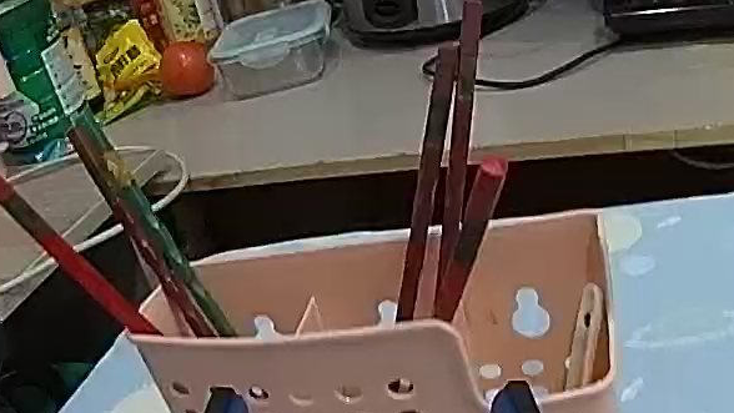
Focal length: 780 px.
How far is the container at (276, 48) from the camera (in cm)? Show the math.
Physical size ≈ 13.8 cm
Edges: (213, 64), (328, 37)
Size in pixels = √((328 − 213)² + (64 − 37)²) = 118 px
Depth = focal length × physical size / size in pixels = 780 × 13.8 / 118 = 91.2 cm
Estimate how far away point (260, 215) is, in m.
0.769
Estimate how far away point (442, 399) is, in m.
0.264
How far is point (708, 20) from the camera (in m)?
0.727
